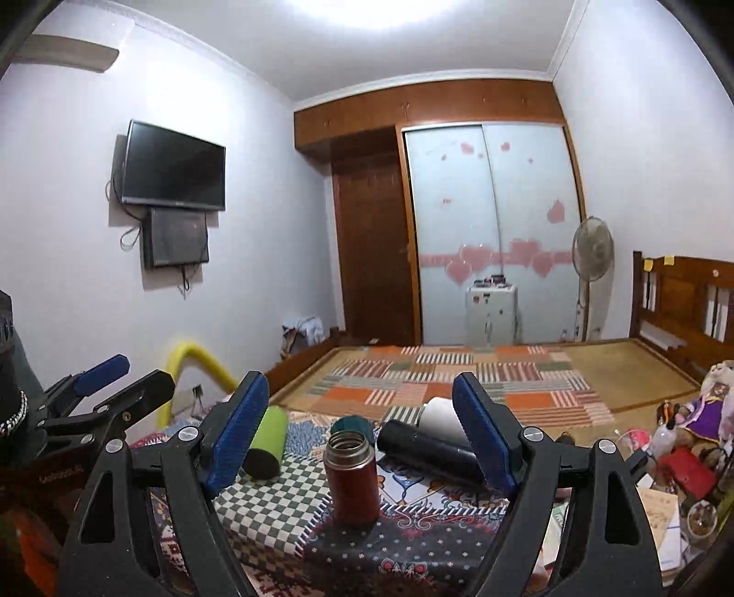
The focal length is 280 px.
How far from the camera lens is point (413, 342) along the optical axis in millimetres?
2963

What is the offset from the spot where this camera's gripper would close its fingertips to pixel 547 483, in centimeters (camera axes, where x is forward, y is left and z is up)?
(-7.5, -5.2, -1.4)

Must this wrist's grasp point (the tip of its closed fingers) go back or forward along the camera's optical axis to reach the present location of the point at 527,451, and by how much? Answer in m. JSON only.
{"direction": "back", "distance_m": 0.059}

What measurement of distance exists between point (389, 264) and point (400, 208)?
609mm

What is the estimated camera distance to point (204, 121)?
1.345 meters

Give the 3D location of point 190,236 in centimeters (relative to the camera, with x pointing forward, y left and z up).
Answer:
(128.7, 89.4, 36.0)

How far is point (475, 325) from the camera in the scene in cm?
187.0

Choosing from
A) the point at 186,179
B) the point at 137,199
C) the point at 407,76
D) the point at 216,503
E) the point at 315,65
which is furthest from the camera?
the point at 407,76

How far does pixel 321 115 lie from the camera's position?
2.288 metres

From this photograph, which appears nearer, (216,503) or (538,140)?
(216,503)

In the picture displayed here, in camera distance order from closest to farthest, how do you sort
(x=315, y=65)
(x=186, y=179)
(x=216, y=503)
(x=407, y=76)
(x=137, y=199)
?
(x=216, y=503), (x=137, y=199), (x=186, y=179), (x=315, y=65), (x=407, y=76)

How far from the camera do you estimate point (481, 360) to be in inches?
49.43

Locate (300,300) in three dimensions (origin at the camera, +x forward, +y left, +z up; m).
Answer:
(2.536, 0.528, 0.041)

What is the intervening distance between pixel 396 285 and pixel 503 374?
1974 millimetres

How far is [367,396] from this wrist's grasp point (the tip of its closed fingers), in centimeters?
98.1

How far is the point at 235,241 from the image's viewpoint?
1741mm

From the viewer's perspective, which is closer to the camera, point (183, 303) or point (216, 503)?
point (216, 503)

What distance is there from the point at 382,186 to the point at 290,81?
146.9cm

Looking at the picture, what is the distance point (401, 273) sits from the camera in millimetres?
2926

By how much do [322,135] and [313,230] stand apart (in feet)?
3.197

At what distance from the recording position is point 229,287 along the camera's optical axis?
1.681 meters

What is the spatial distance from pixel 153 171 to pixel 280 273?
1.349 meters

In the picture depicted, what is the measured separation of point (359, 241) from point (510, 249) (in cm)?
160.3

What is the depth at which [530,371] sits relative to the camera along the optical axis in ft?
3.446

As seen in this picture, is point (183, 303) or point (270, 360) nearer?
point (183, 303)

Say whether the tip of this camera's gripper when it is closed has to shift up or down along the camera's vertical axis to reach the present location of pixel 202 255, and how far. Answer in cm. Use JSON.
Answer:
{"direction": "up", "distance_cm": 30.7}

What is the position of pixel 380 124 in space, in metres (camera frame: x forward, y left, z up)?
(2.137, -0.192, 1.587)
